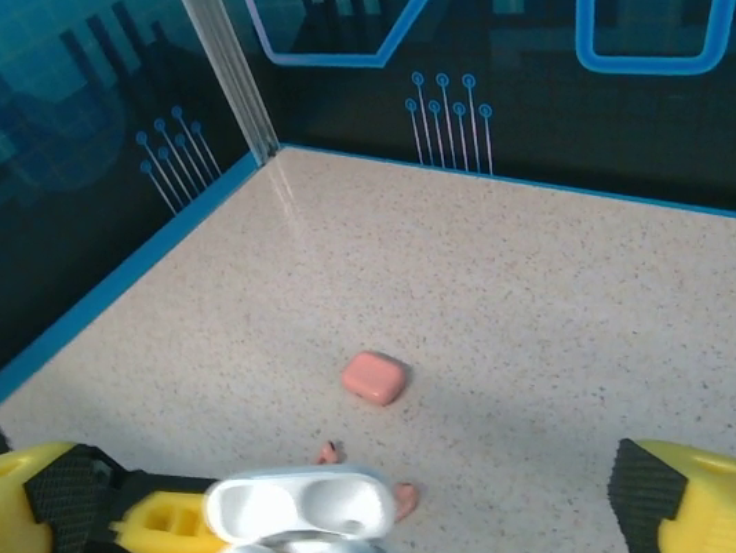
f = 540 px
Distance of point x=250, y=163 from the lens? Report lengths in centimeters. 94.7 centimeters.
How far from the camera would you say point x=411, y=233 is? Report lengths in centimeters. 68.3 centimeters.
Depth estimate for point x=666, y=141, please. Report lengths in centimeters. 58.7 centimeters.
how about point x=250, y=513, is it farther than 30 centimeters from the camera No.
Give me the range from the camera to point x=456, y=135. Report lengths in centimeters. 73.8 centimeters.
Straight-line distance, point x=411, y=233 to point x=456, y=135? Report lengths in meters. 0.163 meters.
